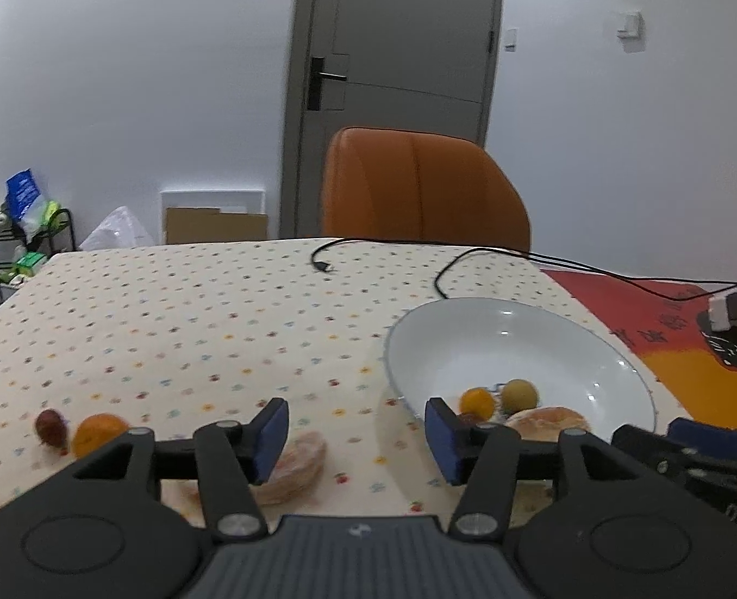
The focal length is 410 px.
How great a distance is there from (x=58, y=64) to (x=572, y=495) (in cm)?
203.8

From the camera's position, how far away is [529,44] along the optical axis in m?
1.261

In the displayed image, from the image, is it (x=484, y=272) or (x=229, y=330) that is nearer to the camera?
(x=229, y=330)

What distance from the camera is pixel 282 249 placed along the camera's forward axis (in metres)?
0.510

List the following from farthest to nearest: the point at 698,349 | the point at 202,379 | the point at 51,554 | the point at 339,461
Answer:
the point at 698,349 > the point at 202,379 > the point at 339,461 > the point at 51,554

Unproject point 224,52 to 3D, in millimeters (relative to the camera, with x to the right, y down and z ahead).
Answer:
(-563, -986, 1323)

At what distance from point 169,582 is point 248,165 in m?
1.696

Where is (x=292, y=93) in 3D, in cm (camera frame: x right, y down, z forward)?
(-30.0, -82.7, 145.3)

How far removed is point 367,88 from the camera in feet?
4.932

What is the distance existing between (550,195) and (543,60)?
52.3 centimetres

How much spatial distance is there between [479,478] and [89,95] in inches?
74.91

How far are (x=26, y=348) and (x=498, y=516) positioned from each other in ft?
1.267

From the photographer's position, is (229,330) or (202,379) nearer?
(202,379)

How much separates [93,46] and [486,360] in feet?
6.134

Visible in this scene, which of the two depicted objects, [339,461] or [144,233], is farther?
[144,233]

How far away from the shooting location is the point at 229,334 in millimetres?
330

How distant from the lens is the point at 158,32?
1.213 m

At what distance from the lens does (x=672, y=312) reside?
1.635ft

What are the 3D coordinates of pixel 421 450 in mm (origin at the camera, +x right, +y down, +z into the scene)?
(33, 93, 237)

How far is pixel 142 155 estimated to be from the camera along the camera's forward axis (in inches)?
56.29

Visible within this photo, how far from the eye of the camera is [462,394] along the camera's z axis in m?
0.258

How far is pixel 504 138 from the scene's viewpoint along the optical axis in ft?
5.003

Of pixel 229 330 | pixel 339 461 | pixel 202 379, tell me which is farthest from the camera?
pixel 229 330
